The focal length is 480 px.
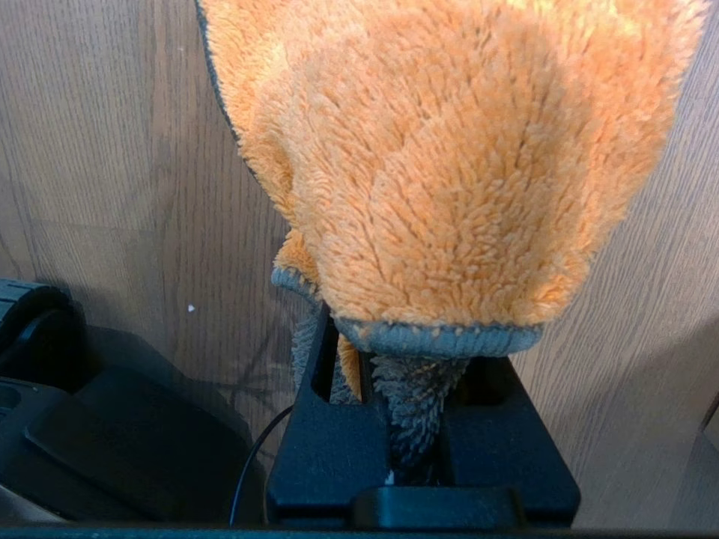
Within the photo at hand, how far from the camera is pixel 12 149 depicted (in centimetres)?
43.9

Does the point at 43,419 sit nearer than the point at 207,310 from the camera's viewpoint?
Yes

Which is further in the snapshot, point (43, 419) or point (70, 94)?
point (70, 94)

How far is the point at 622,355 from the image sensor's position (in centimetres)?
51.1

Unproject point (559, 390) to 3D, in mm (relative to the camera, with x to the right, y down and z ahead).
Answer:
(222, 135, 534)

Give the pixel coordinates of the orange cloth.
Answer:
[459,150]

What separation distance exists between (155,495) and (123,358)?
0.738ft

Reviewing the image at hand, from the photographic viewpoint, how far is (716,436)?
0.519 metres

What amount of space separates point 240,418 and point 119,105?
35.7cm

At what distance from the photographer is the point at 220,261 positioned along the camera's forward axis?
18.83 inches

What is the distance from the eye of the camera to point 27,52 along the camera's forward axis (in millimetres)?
404

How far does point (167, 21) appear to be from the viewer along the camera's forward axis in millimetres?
391

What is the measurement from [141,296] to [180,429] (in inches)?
5.64

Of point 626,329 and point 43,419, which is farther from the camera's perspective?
point 626,329

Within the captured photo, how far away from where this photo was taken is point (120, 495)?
0.327m

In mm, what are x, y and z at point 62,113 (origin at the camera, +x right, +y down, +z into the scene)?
(-268, -141, 424)

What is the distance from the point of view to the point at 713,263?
0.455 metres

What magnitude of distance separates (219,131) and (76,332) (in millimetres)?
272
